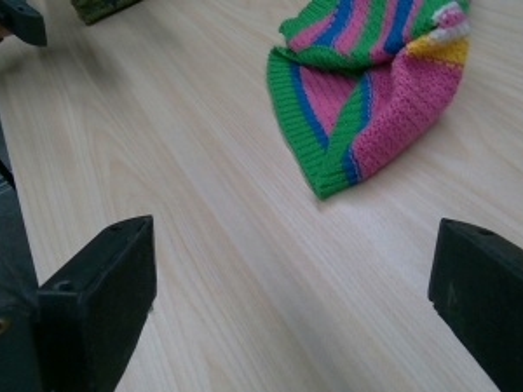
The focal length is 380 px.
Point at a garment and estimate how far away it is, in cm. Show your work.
Position in the image: (375, 82)
Endpoints: (272, 100), (450, 100)
Size in pixels = 450 - 272 = 178 px
Actual size ≈ 11.0 cm
Distance = focal length × actual size / size in pixels = 380 × 11.0 / 178 = 23.5 cm
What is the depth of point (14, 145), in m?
0.300
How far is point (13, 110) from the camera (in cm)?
32.9
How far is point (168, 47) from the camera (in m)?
0.332
